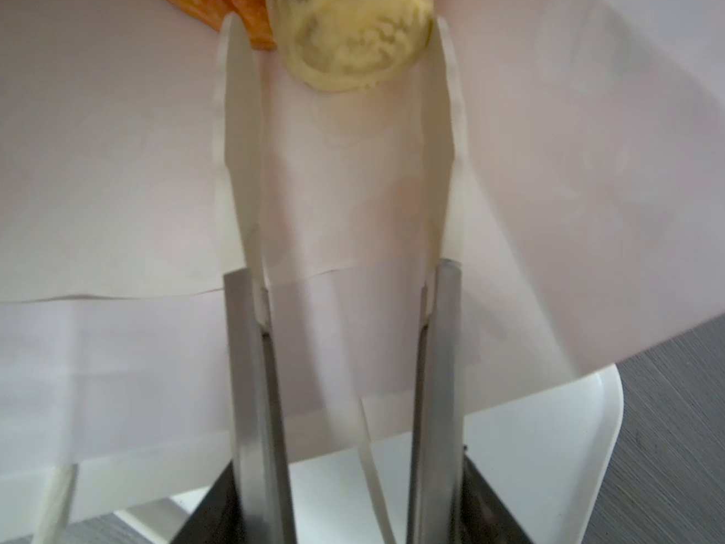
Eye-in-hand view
sensor-to-surface at (469, 475) distance (m)	0.08
the surface at (697, 334) distance to camera (m)	0.34
z offset the surface at (340, 526) from the surface at (362, 78) (m)	0.06
the surface at (308, 41) depth value (m)	0.12
the surface at (351, 51) distance from viewpoint (m)	0.12
